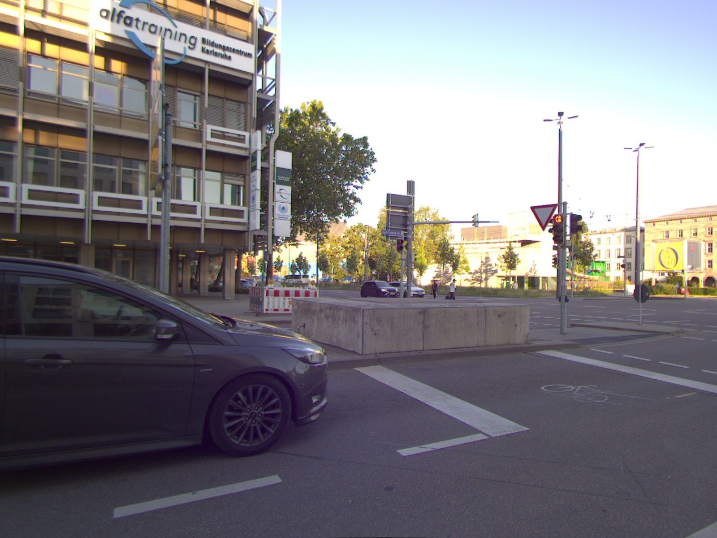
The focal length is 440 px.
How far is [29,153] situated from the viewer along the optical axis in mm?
21195

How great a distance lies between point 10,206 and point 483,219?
2621 centimetres

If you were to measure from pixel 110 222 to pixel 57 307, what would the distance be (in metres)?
21.2

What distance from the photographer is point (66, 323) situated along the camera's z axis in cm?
385

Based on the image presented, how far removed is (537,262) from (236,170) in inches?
2507

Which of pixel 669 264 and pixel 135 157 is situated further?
pixel 669 264

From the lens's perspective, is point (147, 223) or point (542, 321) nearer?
point (542, 321)

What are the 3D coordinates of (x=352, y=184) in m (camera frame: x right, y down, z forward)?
(-0.43, -6.60, 35.76)

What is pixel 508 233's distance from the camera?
3072 inches

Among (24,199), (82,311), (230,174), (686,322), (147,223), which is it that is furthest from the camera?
(230,174)

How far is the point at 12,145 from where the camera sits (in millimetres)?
21020

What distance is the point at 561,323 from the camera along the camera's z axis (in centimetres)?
1492

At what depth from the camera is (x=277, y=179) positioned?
1090 inches

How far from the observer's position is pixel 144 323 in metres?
3.32

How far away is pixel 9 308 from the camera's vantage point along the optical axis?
2858 mm

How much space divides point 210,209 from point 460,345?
2016 cm

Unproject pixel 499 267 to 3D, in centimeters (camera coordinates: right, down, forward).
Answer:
(2351, -15, 7215)

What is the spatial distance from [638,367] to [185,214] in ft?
71.3

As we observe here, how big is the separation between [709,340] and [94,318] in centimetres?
1286

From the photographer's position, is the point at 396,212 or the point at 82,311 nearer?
the point at 82,311

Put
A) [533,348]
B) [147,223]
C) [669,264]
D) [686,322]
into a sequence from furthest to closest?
[669,264]
[147,223]
[686,322]
[533,348]

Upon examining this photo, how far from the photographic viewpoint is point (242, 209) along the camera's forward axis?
2479 cm

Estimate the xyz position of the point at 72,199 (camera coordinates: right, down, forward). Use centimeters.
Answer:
(-1350, -315, 2180)
